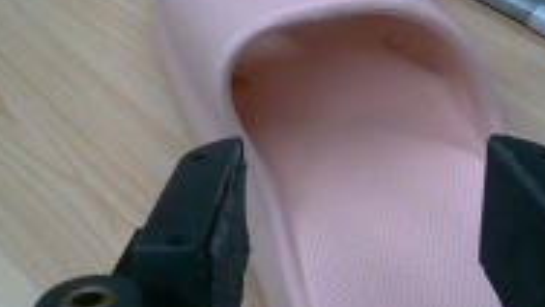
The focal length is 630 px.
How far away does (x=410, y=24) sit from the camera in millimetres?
225

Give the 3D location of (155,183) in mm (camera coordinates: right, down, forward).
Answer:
(-45, 12, 250)

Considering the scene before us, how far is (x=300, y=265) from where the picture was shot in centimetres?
19.4

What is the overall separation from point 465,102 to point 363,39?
54 millimetres

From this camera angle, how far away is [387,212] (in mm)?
202

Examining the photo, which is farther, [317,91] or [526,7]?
[526,7]

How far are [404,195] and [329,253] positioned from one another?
0.032 meters

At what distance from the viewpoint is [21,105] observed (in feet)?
0.905

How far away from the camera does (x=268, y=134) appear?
8.85 inches

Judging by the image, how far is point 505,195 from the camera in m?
0.089

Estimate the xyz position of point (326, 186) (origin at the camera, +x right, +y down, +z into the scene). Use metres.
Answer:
(0.018, 0.011, 0.209)

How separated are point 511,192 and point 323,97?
152mm

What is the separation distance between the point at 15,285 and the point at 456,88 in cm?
17.4

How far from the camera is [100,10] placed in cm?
29.7

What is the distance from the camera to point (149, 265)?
0.240 ft

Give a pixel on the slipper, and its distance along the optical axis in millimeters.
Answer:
(355,154), 217 millimeters

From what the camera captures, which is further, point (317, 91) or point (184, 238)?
point (317, 91)

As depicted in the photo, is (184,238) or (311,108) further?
(311,108)
